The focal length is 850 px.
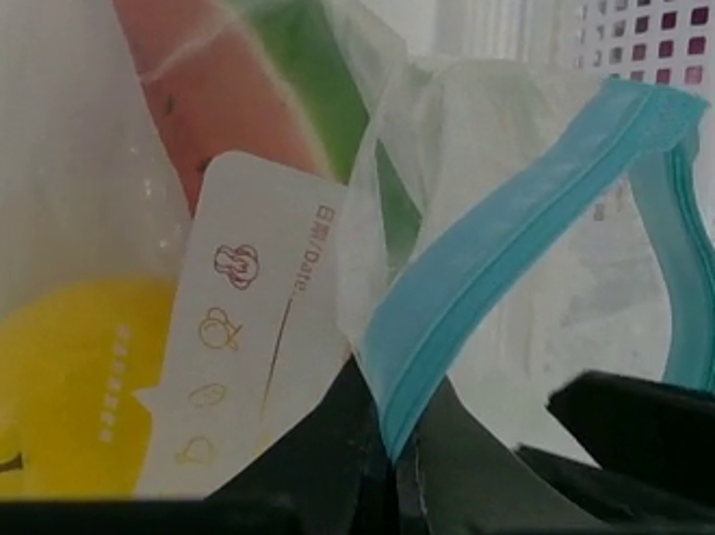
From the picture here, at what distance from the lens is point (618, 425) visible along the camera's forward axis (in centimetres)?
16.4

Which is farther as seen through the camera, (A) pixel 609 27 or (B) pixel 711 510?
(A) pixel 609 27

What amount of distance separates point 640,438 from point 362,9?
0.201 metres

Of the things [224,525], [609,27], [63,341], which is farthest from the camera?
[609,27]

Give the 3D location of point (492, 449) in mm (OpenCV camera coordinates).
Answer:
(16, 21, 97)

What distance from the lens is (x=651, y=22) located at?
0.315 meters

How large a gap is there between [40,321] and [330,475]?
17.4 centimetres

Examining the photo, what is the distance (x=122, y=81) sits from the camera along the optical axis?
256 mm

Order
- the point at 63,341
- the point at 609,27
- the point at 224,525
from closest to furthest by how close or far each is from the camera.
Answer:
the point at 224,525 → the point at 63,341 → the point at 609,27

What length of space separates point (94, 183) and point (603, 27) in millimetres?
213

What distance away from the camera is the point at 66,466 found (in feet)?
0.744

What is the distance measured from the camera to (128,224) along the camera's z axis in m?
0.260

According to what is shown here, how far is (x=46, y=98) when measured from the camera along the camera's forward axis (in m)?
0.242

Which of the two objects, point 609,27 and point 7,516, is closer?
point 7,516

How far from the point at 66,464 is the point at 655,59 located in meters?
0.244

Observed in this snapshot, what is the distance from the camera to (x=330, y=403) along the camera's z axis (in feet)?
0.369

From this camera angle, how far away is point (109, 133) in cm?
25.5

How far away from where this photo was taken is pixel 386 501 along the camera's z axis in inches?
3.53

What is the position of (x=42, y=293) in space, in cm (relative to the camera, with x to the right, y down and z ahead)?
(-9.1, 0.7, 24.9)

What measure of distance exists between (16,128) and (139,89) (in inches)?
1.54

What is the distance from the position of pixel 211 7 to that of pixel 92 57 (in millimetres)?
38

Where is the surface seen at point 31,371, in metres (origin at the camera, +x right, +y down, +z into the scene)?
(-0.088, 0.028, 0.232)
